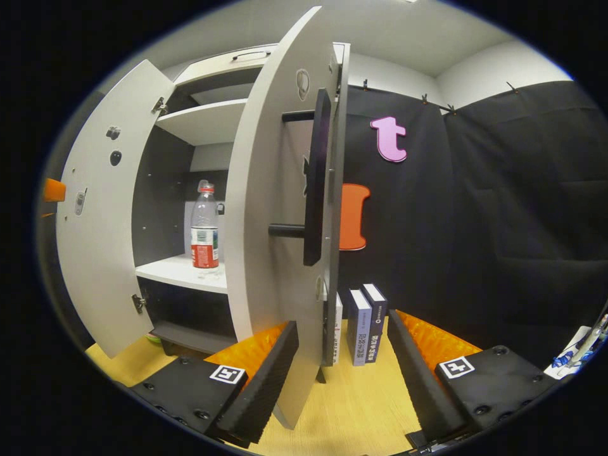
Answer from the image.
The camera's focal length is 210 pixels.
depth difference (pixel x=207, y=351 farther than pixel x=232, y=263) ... 0.299 meters.
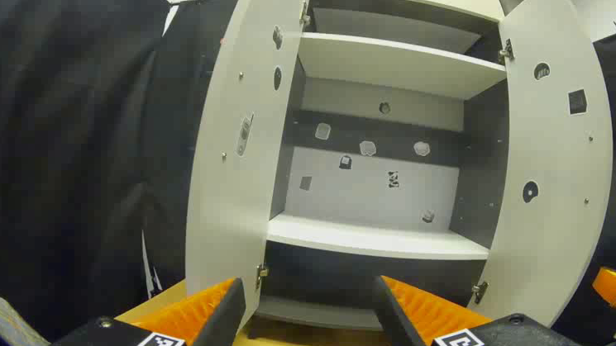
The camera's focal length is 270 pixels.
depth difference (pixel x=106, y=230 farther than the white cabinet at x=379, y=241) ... 0.181 meters.
